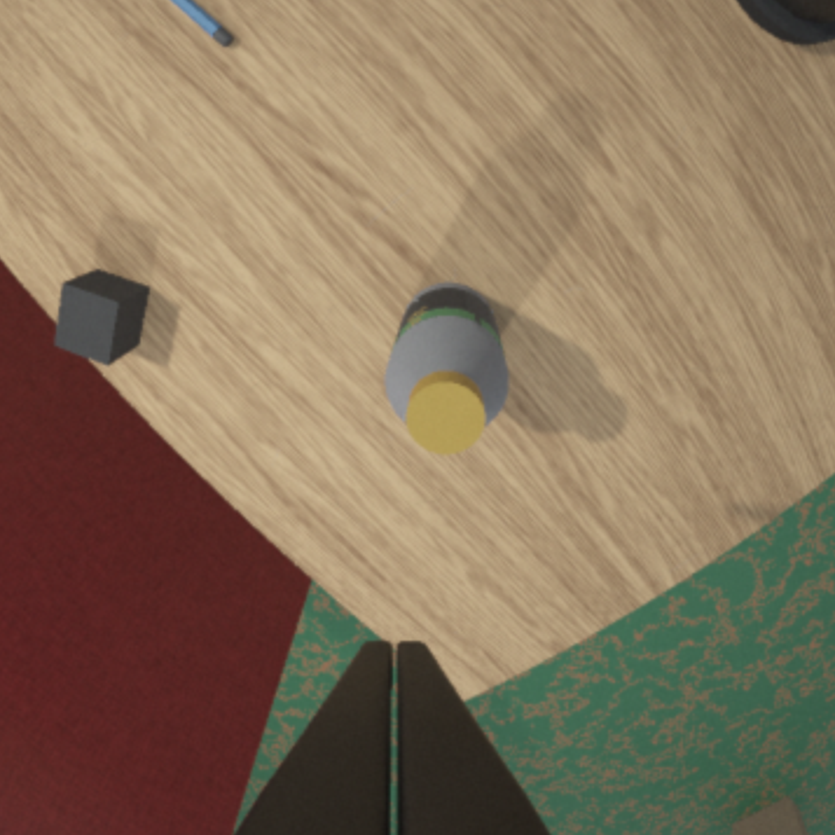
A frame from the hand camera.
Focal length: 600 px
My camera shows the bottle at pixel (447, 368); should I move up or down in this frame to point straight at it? up
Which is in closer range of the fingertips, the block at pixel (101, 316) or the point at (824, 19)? the block at pixel (101, 316)
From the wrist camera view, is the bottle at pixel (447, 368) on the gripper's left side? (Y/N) N
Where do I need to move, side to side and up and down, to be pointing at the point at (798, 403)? 26 centimeters right, 3 centimeters up
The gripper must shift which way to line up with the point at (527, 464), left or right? right
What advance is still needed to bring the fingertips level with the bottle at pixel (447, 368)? 12 centimeters
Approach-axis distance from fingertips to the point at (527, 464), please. 25 centimeters
